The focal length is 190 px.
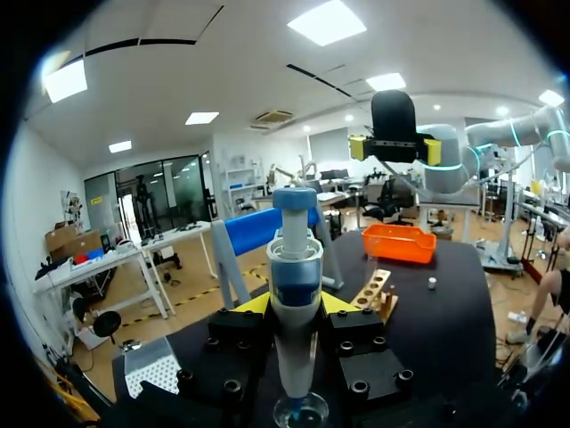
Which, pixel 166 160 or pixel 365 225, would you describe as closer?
pixel 365 225

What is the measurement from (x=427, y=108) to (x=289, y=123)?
3.665 m

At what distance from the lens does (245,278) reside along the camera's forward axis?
84.30 inches

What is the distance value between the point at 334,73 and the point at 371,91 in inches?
43.06

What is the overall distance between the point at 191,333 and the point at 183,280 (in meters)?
2.239

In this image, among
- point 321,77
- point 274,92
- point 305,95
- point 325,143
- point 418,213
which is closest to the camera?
point 321,77

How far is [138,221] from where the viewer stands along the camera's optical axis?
7.412 feet

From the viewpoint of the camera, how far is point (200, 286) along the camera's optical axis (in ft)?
6.616

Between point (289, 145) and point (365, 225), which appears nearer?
point (365, 225)

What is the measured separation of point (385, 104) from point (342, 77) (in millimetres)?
3007

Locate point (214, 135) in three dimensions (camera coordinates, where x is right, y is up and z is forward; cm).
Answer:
(-216.0, 237.5, 441.0)

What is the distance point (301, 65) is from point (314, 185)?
1.754 m

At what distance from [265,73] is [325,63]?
2.738 feet

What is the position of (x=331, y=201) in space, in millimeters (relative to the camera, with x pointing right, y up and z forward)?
(480, 275, 2364)

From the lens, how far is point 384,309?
1.202ft

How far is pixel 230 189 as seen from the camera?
4.455 m

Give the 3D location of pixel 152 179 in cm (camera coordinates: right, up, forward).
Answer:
(-418.0, 127.7, 435.4)

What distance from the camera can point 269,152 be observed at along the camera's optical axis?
5.626m

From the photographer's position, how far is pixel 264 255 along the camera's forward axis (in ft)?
9.163

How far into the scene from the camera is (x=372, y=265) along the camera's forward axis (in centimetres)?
43.0

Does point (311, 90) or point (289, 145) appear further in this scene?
point (289, 145)

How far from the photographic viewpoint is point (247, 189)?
5.028 metres

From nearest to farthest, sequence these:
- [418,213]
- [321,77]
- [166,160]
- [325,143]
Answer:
[321,77]
[418,213]
[166,160]
[325,143]
